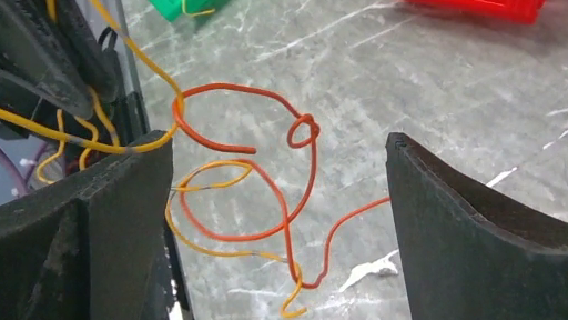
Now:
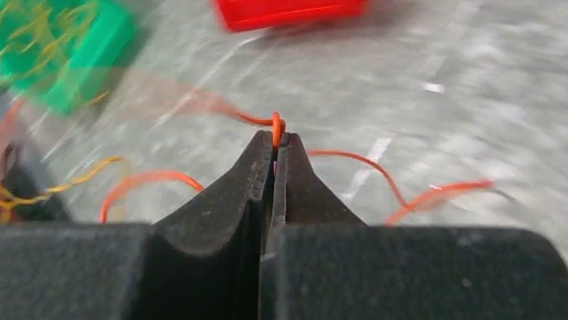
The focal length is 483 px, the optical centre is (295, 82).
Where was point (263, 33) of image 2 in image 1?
[399, 4]
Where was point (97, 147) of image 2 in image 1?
[189, 59]
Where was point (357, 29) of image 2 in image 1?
[512, 36]
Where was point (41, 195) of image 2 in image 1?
[124, 90]
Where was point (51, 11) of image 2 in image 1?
out of view
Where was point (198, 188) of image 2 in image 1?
[278, 141]
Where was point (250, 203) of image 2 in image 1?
on the gripper
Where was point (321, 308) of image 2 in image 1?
on the gripper
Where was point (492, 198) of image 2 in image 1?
out of view
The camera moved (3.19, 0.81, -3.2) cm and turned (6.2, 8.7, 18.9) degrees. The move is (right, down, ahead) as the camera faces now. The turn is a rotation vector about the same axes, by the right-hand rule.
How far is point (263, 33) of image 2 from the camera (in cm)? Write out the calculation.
Match in image 1: (399, 4)
Lens distortion: small
Without the rotation = (399, 4) rotated by (-6.2, -8.7, -18.9) degrees = (303, 40)
Shift in x = 303 - 263 = 40 px
Pixels from centre = 303 - 295 = 8 px
Depth = (focal length * move right - pixels from centre * move ahead) / shift = (483 * 3.19 - 8 * (-3.2)) / 40 = (1540.77 - (-25.6)) / 40 = 1566.37 / 40 = 39.2 cm
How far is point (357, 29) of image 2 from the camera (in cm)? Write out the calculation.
Match in image 1: (512, 36)
Lens distortion: small
Without the rotation = (512, 36) rotated by (-6.2, -8.7, -18.9) degrees = (412, 37)
Shift in x = 412 - 357 = 55 px
Pixels from centre = 412 - 295 = 117 px
Depth = (focal length * move right - pixels from centre * move ahead) / shift = (483 * 3.19 - 117 * (-3.2)) / 55 = (1540.77 - (-374.4)) / 55 = 1915.17 / 55 = 34.8 cm
